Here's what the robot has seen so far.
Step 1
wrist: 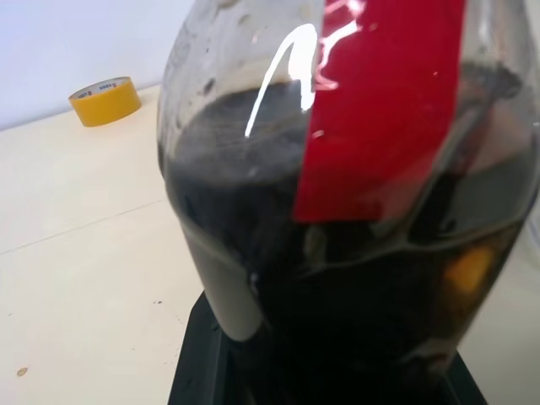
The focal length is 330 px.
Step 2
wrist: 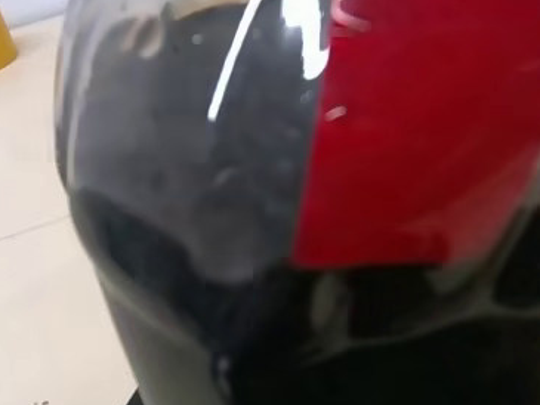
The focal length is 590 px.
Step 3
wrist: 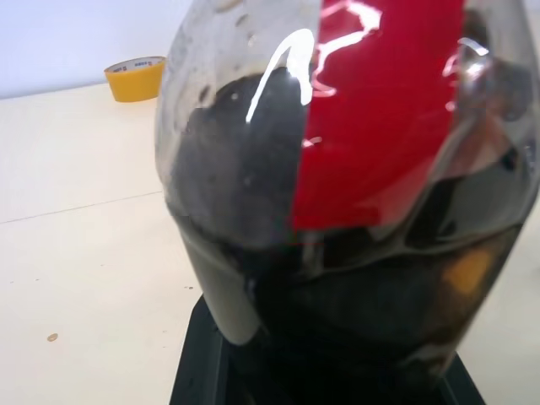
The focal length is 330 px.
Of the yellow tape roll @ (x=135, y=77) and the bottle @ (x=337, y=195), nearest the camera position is the bottle.
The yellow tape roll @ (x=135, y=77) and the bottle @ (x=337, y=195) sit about 39cm from each other.
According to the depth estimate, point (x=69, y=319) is 16cm from the camera.
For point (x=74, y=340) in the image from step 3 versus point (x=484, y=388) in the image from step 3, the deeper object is point (x=74, y=340) in the image from step 3.
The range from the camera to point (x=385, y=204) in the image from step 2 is 10cm.
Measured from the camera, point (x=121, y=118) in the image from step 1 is 44cm away.
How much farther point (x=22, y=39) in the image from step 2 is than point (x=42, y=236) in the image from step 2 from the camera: 27cm.
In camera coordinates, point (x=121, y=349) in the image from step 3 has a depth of 15cm.
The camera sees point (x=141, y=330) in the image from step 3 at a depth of 16cm.
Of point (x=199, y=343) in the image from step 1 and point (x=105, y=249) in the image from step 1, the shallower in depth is point (x=199, y=343) in the image from step 1.
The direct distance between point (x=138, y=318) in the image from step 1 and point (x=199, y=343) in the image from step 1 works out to 12cm.
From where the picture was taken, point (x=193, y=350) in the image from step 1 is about 6cm away.
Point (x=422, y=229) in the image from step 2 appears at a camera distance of 10cm.
